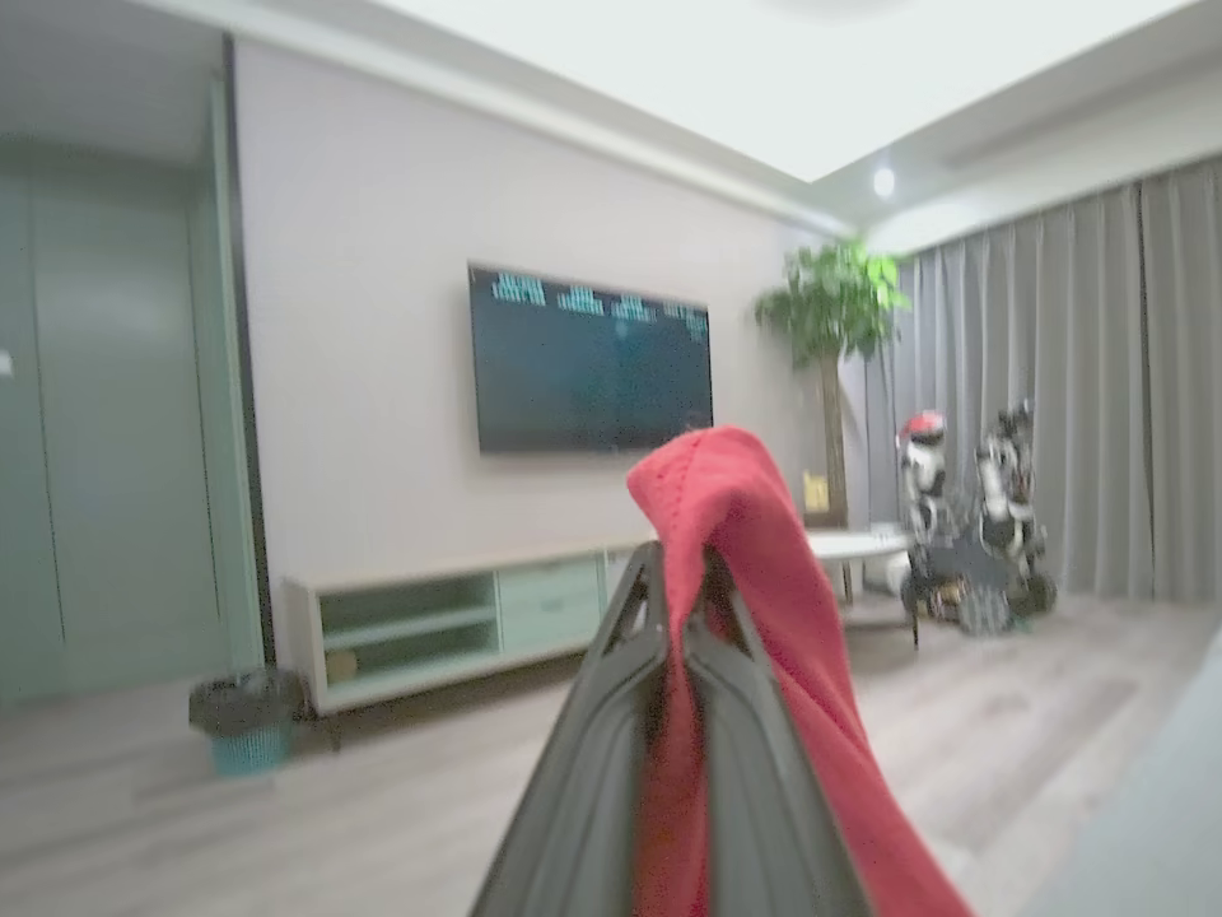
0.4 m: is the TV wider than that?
Yes.
